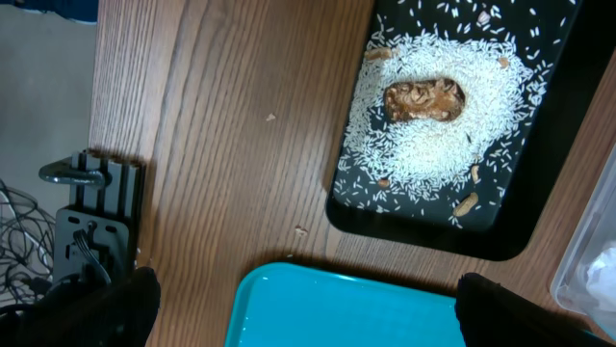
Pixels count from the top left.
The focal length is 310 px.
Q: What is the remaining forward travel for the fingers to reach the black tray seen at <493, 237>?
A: Roughly 7.0 inches ahead of the tips.
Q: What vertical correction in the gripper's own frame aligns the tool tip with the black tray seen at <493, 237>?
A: The gripper's vertical error to the black tray seen at <493, 237>, expressed in its own frame, is 4.7 inches down.
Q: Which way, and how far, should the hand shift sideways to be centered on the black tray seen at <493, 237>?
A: For the black tray seen at <493, 237>: 7.2 inches right.
